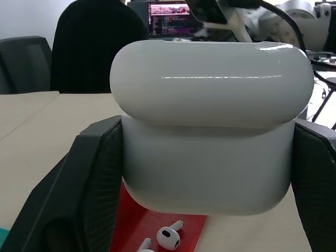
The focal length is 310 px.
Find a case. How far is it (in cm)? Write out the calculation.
Pixel: (208, 129)
Edge pixels: (207, 214), (212, 42)
Apparent span = √((212 - 207)² + (214 - 42)²) = 172 px
Actual span ≈ 5.0 cm
Distance from the camera = focal length × actual span / apparent span = 310 × 5.0 / 172 = 9.0 cm
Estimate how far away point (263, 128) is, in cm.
8.4
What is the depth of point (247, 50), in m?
0.082
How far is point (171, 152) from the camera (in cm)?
8.8
